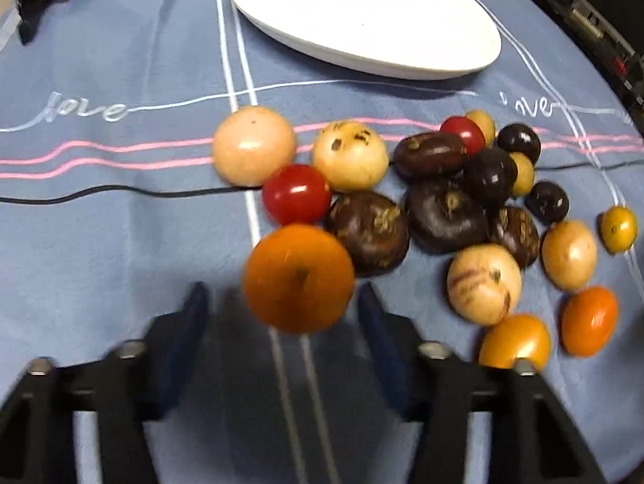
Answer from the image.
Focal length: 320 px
width of the orange seen at [297, 282] (meters)? Digits only.
0.04
Hey, which is nearer the camera, the white plate or the orange seen at [297, 282]?
orange
